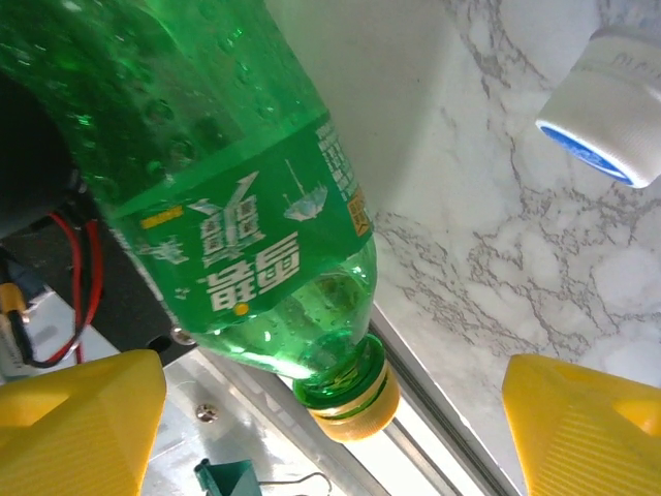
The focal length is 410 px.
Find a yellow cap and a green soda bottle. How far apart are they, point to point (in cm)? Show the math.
Yellow cap: at (370, 421), depth ~ 12.3 cm
Green soda bottle: at (287, 235), depth ~ 8.5 cm
Gap in the image plane ~ 6.0 cm
Depth gap = 12.3 - 8.5 = 3.8 cm
Straight-line distance = sqrt(gap in the image plane**2 + depth gap**2) = sqrt(6.0**2 + 3.8**2) = 7.1 cm
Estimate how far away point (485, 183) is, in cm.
13.4
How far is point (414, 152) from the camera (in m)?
0.13
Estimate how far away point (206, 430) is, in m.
0.19
